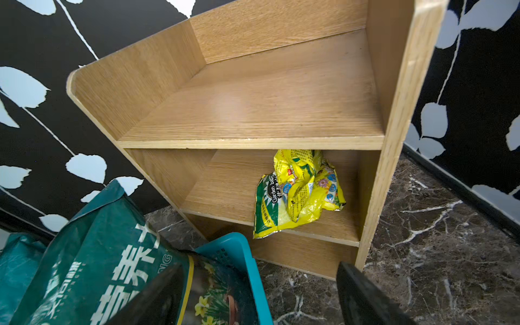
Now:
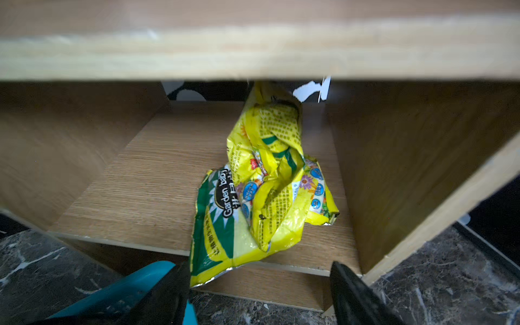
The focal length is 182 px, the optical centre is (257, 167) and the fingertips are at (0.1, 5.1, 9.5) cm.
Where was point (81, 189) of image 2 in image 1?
[192, 186]
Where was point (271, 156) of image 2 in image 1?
[299, 168]
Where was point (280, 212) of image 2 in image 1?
[303, 199]
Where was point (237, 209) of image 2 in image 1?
[279, 198]
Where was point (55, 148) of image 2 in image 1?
[182, 164]
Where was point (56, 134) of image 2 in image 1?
[182, 156]
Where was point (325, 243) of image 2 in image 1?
[337, 223]
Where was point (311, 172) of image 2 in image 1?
[328, 177]
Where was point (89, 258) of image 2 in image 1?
[195, 228]
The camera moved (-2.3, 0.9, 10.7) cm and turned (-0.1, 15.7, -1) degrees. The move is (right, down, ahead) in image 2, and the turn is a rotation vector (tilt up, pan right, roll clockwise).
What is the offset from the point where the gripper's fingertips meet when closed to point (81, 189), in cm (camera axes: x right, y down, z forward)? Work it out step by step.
Same point in image 1: (192, 186)
Lens distortion: small
Corrected for the turn = (192, 186) rotated by (0.1, -15.7, 1) degrees = (128, 187)
Disparity in x = 128 - 81 = 47 px
Pixels from centre = 128 - 257 = -129 px
Depth = (focal length × move right - pixels from centre × move ahead) / disparity = (182 × (-2.3) - (-129) × 10.7) / 47 = (-418.6 - (-1380.3)) / 47 = 961.7 / 47 = 20.5 cm
Right of the camera ≈ -19.8 cm
Down from the camera ≈ 2.3 cm
From the fingertips = (right, down, depth) - fingertips = (-19.8, 2.3, 20.5) - (0.1, 5.1, 9.5) = (-19.9, -2.8, 11.0) cm
Between the fingers? no
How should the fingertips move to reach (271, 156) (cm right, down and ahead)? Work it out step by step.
Same point in image 1: (299, 168)
Lens distortion: small
Corrected for the turn = (299, 168) rotated by (0.1, -15.7, 1) degrees = (248, 168)
Disparity in x = 248 - 271 = -23 px
Pixels from centre = 248 - 257 = -9 px
Depth = (focal length × move right - pixels from centre × move ahead) / disparity = (182 × (-2.3) - (-9) × 10.7) / (-23) = (-418.6 - (-96.3)) / (-23) = -322.3 / (-23) = 14.0 cm
Right of the camera = (x - centre x) × depth / focal length = (271 - 257) × 14.0 / 182 = 1.1 cm
Down from the camera = (y - centre y) × depth / focal length = (156 - 167) × 14.0 / 182 = -0.8 cm
From the fingertips = (right, down, depth) - fingertips = (1.1, -0.8, 14.0) - (0.1, 5.1, 9.5) = (1.0, -5.9, 4.5) cm
Between the fingers? no
